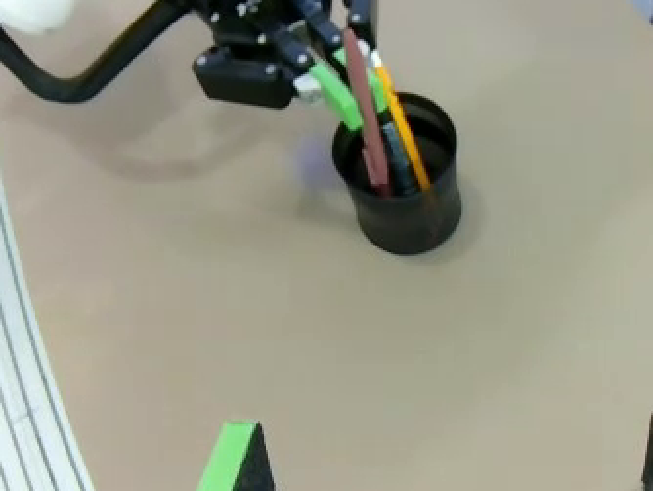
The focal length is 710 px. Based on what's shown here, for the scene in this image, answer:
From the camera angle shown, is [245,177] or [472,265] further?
[245,177]

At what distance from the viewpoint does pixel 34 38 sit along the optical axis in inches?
28.37

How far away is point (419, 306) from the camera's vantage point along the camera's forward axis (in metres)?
0.518

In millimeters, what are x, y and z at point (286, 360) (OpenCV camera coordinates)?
(-31, 85, 523)

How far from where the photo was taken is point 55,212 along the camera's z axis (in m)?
0.621

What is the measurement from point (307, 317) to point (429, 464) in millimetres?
141

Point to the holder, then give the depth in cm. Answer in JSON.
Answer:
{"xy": [399, 204], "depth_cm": 46.1}

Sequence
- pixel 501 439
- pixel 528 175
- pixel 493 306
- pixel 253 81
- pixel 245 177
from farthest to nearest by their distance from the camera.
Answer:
pixel 245 177 → pixel 528 175 → pixel 493 306 → pixel 501 439 → pixel 253 81

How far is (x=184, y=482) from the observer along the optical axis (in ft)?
1.656

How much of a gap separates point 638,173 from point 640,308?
4.44 inches

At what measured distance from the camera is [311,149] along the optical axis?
58.9cm

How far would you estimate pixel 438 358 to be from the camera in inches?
19.70

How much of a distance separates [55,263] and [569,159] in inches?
17.55

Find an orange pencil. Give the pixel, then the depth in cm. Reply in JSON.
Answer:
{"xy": [411, 149], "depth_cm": 46.6}

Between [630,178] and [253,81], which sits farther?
[630,178]

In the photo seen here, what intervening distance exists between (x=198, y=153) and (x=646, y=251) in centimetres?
38.0

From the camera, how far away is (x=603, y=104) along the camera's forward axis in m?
0.548

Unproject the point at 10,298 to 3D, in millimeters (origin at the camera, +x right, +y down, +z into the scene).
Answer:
(-362, 60, 756)

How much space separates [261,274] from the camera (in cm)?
55.5
